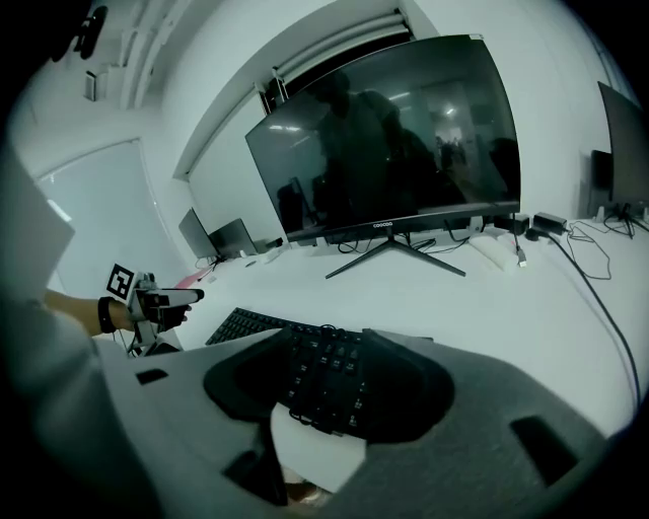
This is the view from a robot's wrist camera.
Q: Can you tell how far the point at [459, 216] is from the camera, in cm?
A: 24.4 centimeters
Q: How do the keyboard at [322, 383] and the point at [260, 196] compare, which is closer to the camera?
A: the keyboard at [322, 383]
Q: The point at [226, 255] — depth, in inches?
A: 42.8 inches
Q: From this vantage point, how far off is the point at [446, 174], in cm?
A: 22.2 centimeters
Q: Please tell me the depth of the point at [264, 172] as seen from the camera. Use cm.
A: 40.0 centimeters
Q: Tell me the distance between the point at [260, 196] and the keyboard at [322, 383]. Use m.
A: 1.031 meters
